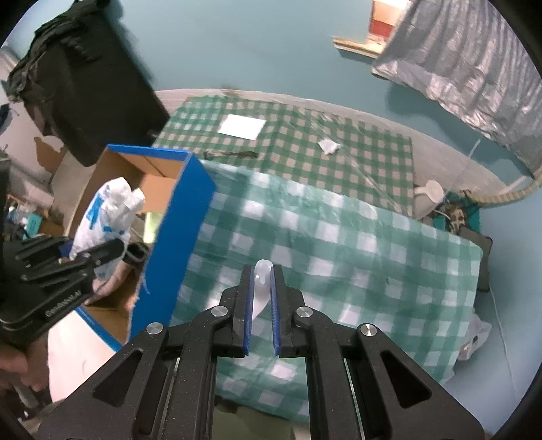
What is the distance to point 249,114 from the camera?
0.86 meters

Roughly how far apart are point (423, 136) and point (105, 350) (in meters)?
1.29

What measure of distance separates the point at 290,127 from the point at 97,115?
3.130ft

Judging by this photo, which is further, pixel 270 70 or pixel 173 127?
pixel 173 127

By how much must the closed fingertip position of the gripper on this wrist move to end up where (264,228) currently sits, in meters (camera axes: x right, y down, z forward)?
(0.002, -0.021, 0.210)

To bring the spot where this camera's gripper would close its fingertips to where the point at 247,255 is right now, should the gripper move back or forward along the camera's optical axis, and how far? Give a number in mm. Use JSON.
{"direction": "forward", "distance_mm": 199}

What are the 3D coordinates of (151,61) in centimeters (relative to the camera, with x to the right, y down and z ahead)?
(-58.5, -83.0, 75.2)

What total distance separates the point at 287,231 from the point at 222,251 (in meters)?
0.11

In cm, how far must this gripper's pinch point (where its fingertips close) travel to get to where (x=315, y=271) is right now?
20.0

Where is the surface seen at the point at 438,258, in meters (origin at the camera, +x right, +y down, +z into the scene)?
(0.319, 0.072, 0.275)

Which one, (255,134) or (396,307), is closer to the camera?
(396,307)

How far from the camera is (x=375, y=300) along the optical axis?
278mm

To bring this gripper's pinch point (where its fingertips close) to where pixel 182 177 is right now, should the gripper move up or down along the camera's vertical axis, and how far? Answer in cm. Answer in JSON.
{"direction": "up", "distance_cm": 9.2}

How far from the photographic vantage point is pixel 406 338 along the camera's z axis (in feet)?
0.80

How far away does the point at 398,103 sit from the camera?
59.5cm

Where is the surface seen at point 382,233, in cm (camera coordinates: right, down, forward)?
(20.1, 2.4, 30.9)

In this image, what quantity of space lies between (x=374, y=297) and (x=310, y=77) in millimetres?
789

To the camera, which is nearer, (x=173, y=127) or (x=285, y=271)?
(x=285, y=271)

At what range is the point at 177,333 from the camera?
6.8 centimetres

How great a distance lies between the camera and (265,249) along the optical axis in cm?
32.8

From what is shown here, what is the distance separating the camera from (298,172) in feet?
2.43

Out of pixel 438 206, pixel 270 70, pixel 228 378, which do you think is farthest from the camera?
pixel 438 206

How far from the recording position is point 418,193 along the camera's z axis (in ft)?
2.58

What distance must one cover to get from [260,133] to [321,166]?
28.9cm

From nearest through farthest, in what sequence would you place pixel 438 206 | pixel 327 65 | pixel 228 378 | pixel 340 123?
pixel 228 378, pixel 327 65, pixel 340 123, pixel 438 206

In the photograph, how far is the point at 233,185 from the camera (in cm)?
37.1

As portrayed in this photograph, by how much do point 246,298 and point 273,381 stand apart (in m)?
0.28
